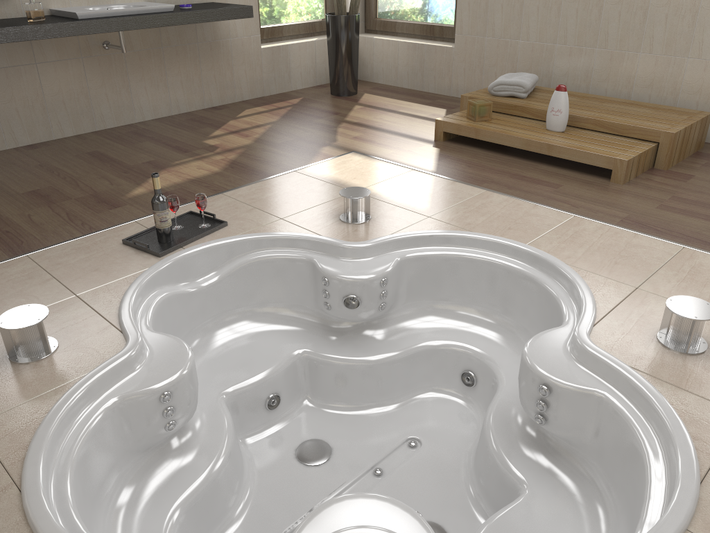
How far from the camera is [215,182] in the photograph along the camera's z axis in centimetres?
340

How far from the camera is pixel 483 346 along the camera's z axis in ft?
8.79

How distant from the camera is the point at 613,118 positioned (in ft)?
12.1

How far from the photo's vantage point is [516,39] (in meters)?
4.68

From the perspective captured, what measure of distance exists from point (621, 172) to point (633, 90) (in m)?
1.25

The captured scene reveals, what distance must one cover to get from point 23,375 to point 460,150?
283 cm

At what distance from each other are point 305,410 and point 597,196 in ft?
6.03

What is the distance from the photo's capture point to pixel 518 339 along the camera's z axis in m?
2.65

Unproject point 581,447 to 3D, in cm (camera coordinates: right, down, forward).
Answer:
(73, 58, 199)

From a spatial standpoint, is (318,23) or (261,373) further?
(318,23)

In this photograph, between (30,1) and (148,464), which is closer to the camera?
(148,464)

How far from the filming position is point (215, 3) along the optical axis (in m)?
4.57

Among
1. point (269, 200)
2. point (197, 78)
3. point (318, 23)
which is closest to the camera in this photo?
point (269, 200)

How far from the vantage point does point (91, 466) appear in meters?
1.77

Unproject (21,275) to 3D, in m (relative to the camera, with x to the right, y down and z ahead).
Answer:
(-1.34, 0.04, 2.46)

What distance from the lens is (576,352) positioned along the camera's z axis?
2.01 metres

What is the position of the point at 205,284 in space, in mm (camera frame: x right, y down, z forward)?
(-645, 79, 2654)

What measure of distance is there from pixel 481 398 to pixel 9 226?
232 centimetres

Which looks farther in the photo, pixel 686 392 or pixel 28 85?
pixel 28 85

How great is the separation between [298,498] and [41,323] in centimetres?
108

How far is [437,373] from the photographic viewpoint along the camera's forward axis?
9.03 ft

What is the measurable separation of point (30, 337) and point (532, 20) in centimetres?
404

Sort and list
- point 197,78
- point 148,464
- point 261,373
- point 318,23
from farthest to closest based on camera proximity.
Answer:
point 318,23 → point 197,78 → point 261,373 → point 148,464
